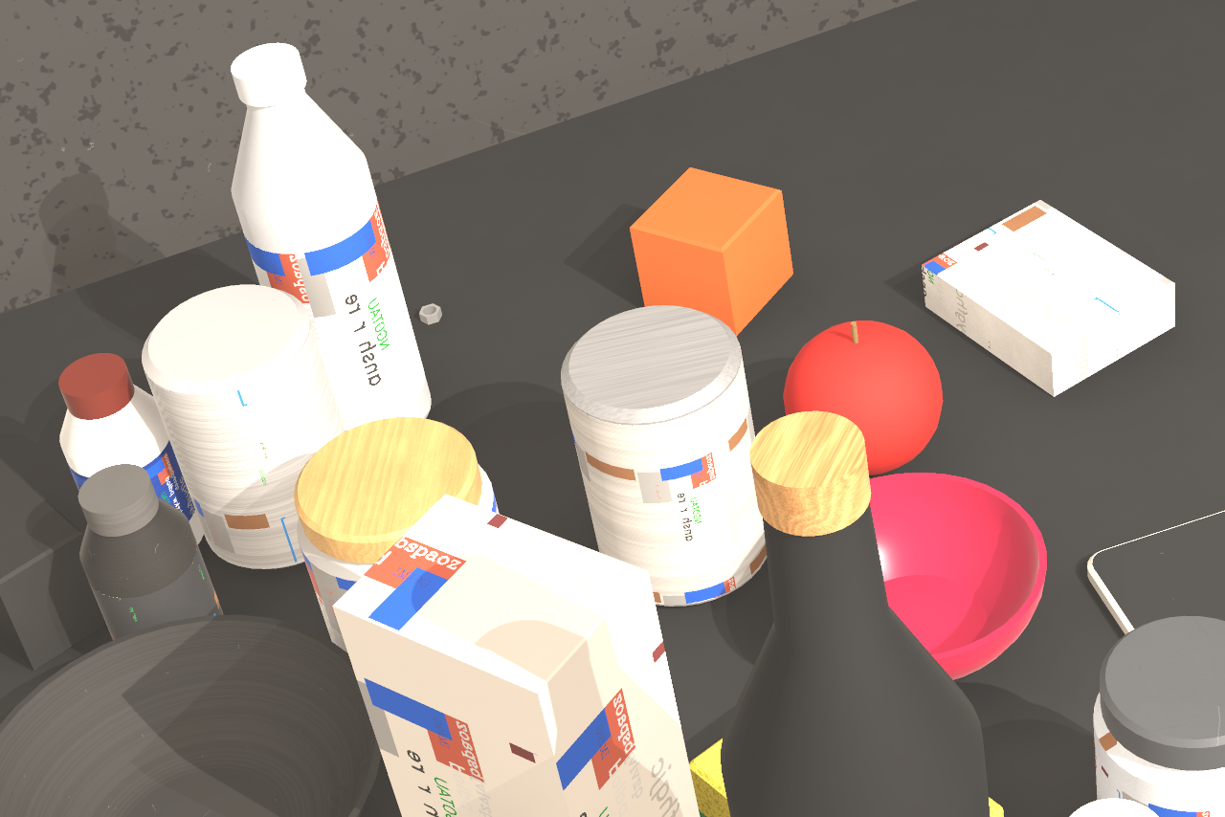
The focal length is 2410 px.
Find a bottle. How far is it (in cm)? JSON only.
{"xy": [323, 238], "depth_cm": 105.3}
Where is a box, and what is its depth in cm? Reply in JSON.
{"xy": [1049, 297], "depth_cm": 109.4}
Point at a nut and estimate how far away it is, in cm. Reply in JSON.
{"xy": [430, 314], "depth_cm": 120.5}
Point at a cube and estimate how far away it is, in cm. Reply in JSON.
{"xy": [713, 247], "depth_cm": 112.1}
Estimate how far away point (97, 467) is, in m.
1.050
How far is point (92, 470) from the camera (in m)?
1.052
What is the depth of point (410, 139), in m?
1.339
